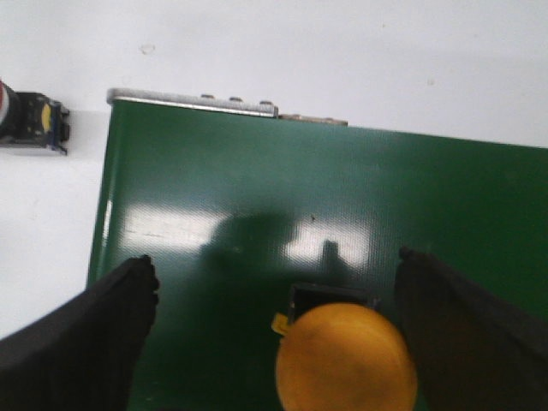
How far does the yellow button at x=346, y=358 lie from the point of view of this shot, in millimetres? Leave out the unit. 111
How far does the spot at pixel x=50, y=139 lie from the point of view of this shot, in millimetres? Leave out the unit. 241
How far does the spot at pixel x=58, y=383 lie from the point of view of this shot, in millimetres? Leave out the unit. 66
